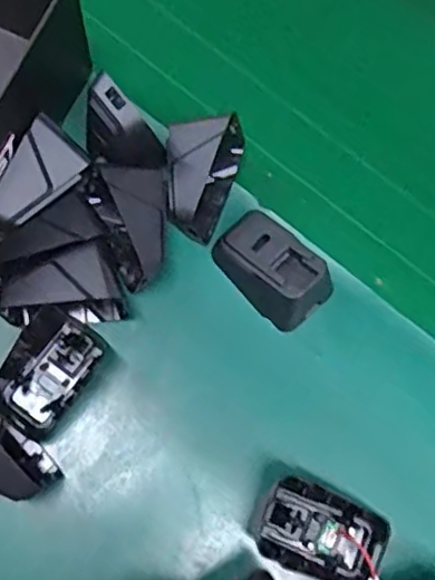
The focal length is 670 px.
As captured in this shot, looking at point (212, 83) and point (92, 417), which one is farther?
point (212, 83)

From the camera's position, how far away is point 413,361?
0.394 m

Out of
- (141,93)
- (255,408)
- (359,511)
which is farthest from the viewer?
(141,93)

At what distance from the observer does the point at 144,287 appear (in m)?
0.389

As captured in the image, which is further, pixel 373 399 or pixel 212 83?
pixel 212 83

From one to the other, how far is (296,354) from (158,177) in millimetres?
128

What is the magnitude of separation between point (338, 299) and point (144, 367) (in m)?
0.119

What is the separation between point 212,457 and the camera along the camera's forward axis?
1.235 ft

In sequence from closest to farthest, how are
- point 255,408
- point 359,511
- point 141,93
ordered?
point 359,511, point 255,408, point 141,93

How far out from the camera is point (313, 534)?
1.180ft

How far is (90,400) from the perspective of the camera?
14.86 inches

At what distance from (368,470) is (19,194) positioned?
248mm

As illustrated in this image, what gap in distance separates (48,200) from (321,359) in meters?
0.180

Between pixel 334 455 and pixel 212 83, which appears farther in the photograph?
pixel 212 83

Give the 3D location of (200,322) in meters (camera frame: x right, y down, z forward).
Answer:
(-0.010, 0.019, 0.391)

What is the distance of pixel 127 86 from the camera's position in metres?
0.671

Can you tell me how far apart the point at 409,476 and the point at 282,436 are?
0.074 m

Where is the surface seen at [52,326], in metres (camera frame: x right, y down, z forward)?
(-0.092, 0.020, 0.369)

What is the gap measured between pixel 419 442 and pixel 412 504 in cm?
3.5

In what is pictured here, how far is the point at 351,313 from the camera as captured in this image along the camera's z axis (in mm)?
395

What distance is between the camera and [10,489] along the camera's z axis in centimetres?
32.8

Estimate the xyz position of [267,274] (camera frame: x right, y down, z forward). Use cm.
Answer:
(2.7, -0.8, 36.8)

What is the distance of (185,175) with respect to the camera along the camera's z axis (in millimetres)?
376
